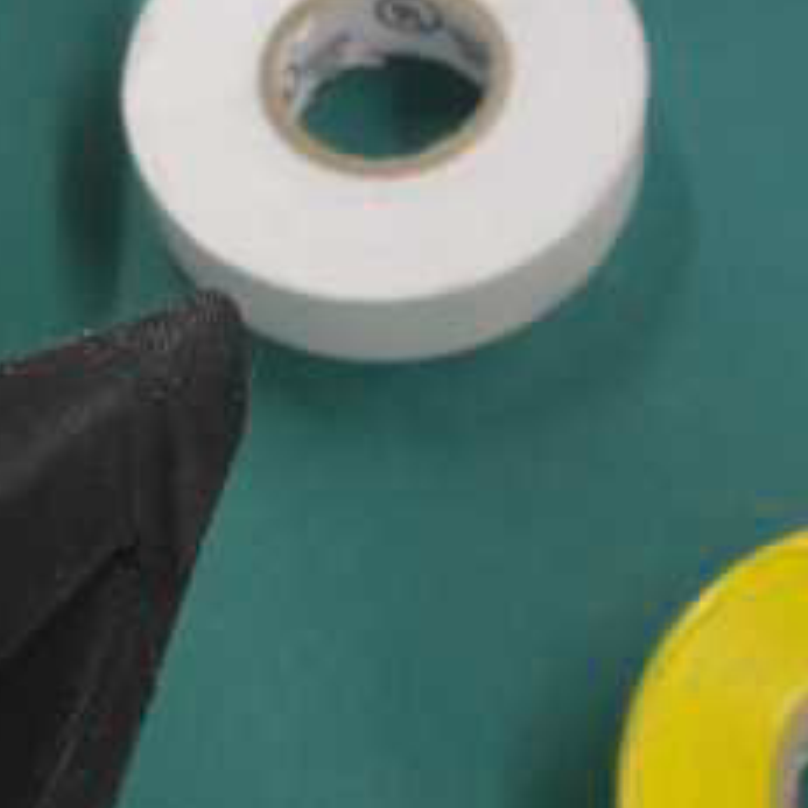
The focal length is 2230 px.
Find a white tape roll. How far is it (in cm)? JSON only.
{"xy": [414, 257], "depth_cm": 30.6}
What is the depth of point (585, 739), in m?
0.290
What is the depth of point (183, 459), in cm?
15.1
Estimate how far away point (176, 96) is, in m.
0.319
